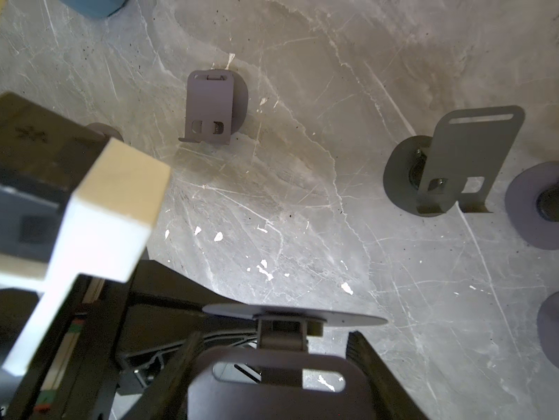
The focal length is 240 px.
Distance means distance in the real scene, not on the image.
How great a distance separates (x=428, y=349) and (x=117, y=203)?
329mm

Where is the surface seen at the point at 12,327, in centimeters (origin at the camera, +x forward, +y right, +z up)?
(8.9, -10.5, -4.3)

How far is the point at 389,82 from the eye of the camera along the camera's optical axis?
0.923ft

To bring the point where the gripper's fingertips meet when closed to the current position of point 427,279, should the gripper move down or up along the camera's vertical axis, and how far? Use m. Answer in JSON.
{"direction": "down", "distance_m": 0.021}

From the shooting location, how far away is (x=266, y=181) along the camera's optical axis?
0.294 metres

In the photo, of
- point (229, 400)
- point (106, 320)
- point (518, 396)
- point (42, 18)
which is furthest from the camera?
point (42, 18)

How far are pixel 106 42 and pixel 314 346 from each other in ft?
1.546

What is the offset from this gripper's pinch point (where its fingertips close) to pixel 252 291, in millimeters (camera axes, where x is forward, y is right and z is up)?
(199, -31, -43)

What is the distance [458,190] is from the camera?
0.707 ft

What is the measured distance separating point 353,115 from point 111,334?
0.950 ft

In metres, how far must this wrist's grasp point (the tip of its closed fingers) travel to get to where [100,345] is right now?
0.073

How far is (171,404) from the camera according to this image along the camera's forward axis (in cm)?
5.9

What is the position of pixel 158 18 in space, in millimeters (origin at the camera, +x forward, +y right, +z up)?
(316, -165, 243)

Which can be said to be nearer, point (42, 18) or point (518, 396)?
point (518, 396)

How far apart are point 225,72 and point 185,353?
0.947ft

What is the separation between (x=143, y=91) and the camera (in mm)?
316

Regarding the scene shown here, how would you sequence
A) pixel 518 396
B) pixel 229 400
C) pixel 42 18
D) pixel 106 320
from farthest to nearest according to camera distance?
pixel 42 18, pixel 518 396, pixel 106 320, pixel 229 400

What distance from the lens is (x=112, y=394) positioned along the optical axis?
0.324 ft

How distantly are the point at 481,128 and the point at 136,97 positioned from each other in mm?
383

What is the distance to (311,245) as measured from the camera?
286 millimetres

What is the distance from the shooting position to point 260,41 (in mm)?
299

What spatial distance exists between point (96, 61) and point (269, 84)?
9.90 inches

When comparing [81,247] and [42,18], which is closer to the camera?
[81,247]

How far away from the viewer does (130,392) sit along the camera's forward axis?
0.376 feet

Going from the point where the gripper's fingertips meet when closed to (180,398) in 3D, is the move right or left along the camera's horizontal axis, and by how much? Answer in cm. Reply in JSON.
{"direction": "left", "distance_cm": 2.4}

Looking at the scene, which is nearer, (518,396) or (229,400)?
(229,400)

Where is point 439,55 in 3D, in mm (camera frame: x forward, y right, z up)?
(276, 182, 164)
